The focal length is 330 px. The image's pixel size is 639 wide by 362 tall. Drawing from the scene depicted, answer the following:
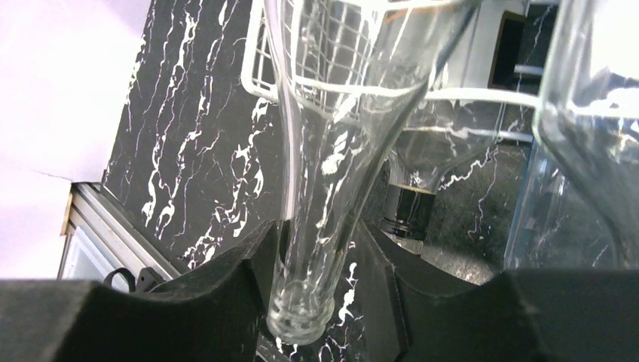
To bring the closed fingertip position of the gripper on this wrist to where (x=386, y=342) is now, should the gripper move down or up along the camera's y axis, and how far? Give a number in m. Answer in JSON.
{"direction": "down", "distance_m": 0.021}

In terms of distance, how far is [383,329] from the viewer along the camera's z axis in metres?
0.087

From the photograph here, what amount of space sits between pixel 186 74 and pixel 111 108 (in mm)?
190

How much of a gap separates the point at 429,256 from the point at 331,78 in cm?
17.4

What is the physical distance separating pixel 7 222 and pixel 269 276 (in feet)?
1.859

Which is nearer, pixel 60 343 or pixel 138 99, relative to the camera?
pixel 60 343

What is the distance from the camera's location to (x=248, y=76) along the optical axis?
0.457ft

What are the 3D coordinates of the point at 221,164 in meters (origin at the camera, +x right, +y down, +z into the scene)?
(-0.107, -0.021, 0.357)

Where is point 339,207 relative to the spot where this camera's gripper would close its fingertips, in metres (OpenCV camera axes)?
(0.009, -0.010, -0.023)

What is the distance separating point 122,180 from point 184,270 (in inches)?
6.95

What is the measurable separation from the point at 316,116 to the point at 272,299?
0.248ft

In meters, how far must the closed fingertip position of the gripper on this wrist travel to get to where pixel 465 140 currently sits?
0.132

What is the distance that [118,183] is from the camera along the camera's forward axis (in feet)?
1.532

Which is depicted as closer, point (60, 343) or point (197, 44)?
point (60, 343)

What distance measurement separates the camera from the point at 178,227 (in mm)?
395

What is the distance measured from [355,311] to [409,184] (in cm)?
13.4

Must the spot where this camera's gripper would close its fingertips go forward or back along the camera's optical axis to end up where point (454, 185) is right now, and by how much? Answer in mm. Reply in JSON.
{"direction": "forward", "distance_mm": 85}

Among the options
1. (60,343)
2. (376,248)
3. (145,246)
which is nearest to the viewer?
(60,343)

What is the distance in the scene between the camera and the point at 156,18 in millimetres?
425

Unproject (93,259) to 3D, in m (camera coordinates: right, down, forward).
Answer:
(-0.352, 0.116, 0.504)

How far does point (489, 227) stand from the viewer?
22.2cm

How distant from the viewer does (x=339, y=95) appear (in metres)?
0.116

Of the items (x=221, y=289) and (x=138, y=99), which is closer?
(x=221, y=289)

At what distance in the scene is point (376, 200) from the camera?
264mm

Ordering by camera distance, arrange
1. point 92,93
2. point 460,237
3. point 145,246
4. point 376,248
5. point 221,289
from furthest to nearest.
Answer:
1. point 92,93
2. point 145,246
3. point 460,237
4. point 376,248
5. point 221,289

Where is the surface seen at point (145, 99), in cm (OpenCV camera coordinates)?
(-23.4, -11.4, 43.5)

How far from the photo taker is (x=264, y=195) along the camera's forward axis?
1.068 feet
